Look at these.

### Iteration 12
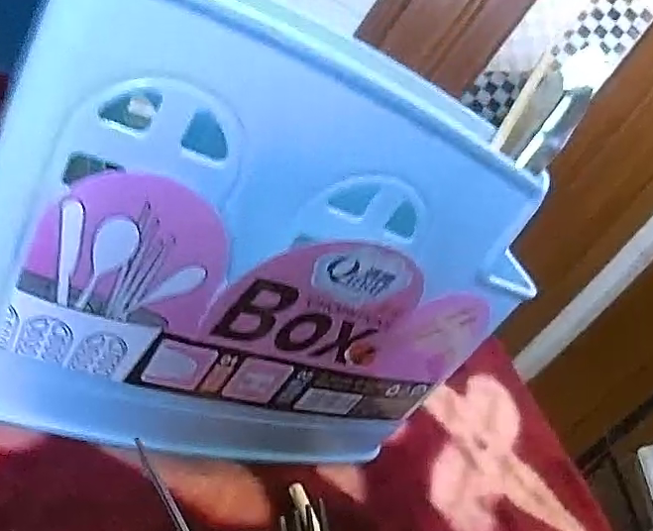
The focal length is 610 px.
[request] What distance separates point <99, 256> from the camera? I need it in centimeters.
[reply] About 15 cm from the camera.

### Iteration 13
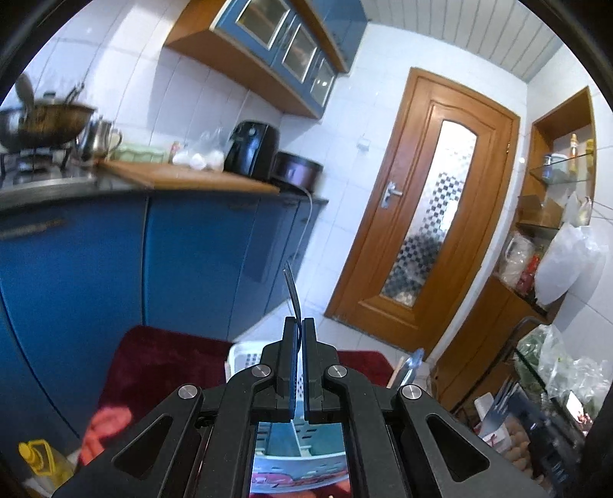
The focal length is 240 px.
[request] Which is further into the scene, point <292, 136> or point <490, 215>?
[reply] Point <292, 136>, by depth.
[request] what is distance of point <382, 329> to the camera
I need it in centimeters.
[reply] 158 cm or so.

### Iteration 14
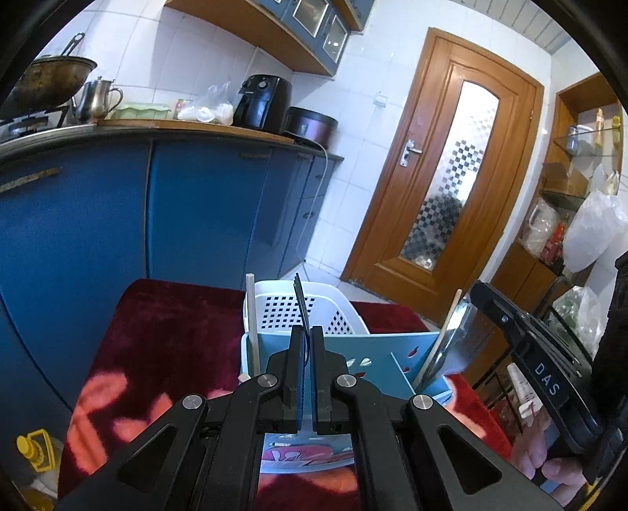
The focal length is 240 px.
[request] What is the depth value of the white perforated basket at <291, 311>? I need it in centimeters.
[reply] I'd say 32 cm.
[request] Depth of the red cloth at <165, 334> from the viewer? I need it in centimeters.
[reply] Estimated at 27 cm.
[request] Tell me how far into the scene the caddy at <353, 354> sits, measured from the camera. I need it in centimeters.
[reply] The caddy at <353, 354> sits about 18 cm away.

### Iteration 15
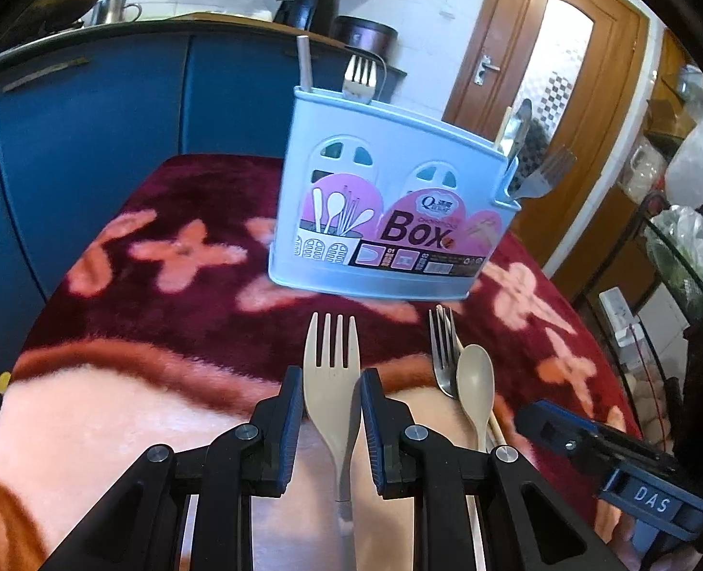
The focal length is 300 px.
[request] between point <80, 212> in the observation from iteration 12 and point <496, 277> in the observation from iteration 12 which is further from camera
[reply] Point <496, 277> in the observation from iteration 12 is the farther one.
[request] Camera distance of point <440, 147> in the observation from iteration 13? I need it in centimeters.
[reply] Somewhere near 120 cm.
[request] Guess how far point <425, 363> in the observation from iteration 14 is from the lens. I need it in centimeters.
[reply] The camera is 20 cm from point <425, 363> in the observation from iteration 14.
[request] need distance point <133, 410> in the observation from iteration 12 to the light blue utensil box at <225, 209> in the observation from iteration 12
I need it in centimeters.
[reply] Approximately 8 cm.
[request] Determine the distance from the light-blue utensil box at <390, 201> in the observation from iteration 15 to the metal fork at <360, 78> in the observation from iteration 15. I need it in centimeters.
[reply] I'd say 10 cm.
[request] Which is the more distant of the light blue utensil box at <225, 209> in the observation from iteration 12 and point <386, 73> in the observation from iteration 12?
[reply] Point <386, 73> in the observation from iteration 12 is more distant.
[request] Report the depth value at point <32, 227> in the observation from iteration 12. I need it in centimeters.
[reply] The depth is 14 cm.
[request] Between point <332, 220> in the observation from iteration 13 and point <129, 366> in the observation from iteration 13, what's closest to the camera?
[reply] Point <129, 366> in the observation from iteration 13 is in front.
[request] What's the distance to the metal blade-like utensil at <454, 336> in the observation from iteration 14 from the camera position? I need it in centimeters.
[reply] Estimated at 19 cm.
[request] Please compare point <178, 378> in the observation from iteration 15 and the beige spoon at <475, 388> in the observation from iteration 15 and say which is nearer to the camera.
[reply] The closer one is point <178, 378> in the observation from iteration 15.
